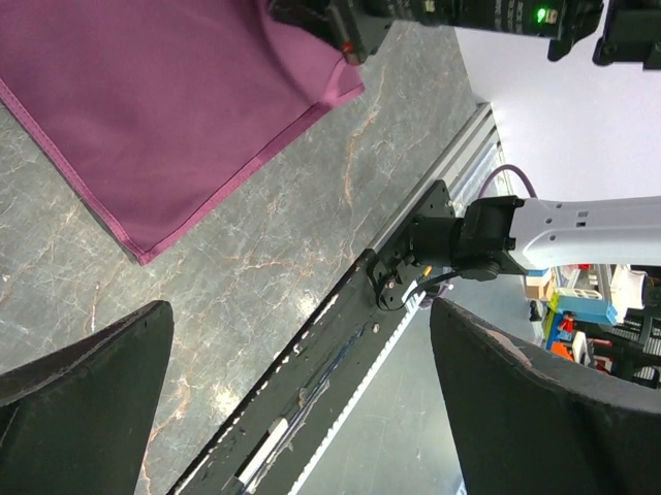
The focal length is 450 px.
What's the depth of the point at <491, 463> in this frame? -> Approx. 101 millimetres.
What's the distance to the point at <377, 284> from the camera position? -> Approx. 535 millimetres.
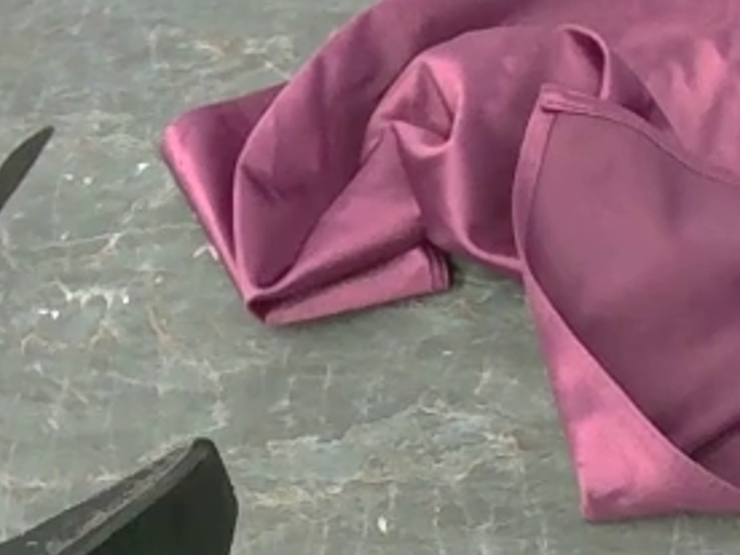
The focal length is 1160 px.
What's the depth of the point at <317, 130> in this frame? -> Approx. 502 millimetres.
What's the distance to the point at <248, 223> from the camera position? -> Approx. 477 millimetres.
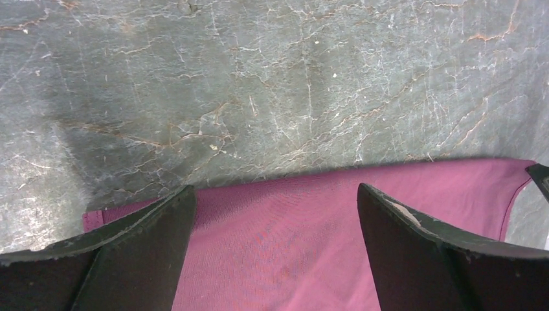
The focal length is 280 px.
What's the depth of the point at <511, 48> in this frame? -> Approx. 310 millimetres.
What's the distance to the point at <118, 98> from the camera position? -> Approx. 133 millimetres.
